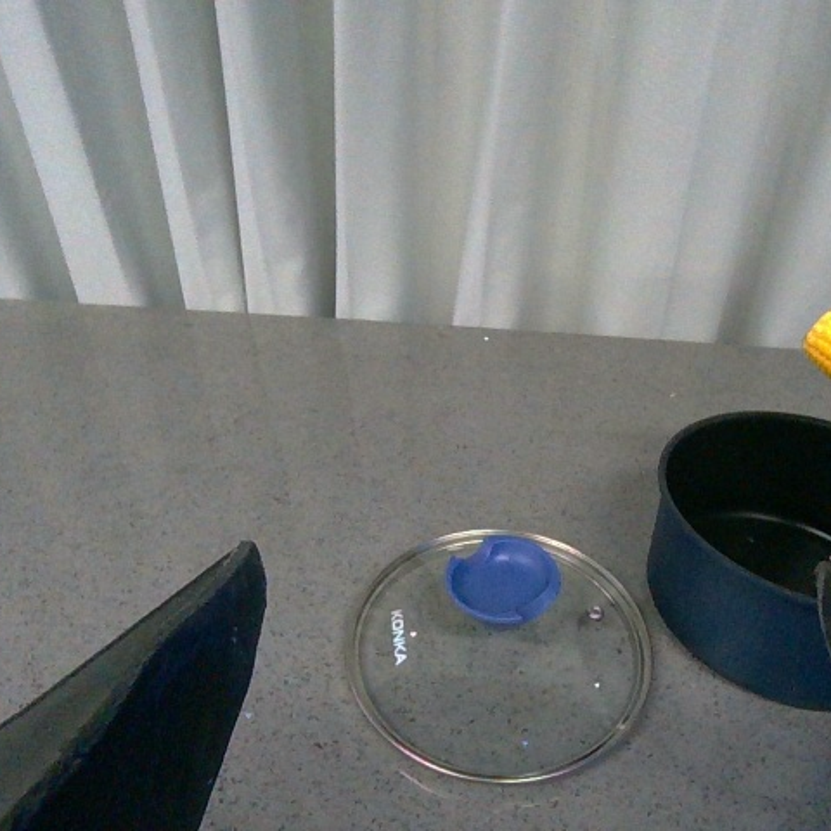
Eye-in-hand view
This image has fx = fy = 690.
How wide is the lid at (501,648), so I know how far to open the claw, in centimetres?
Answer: approx. 16.4 centimeters
